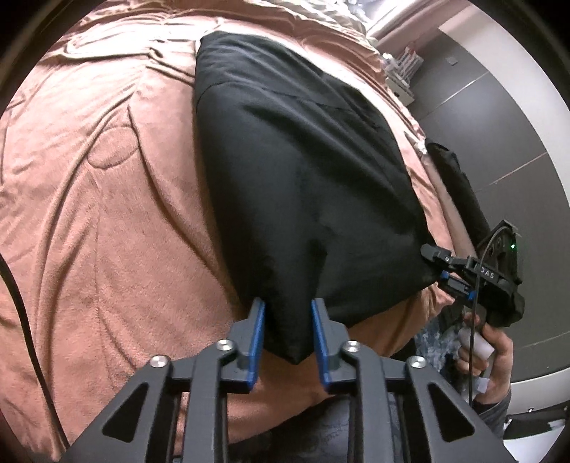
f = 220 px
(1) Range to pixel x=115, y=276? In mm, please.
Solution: 115
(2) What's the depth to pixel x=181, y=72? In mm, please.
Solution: 203
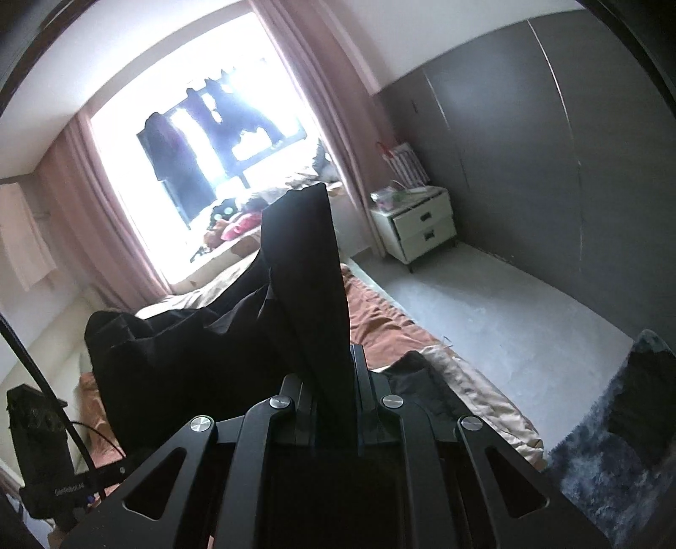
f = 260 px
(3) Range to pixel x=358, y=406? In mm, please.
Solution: 78
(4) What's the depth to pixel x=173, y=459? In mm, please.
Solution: 50
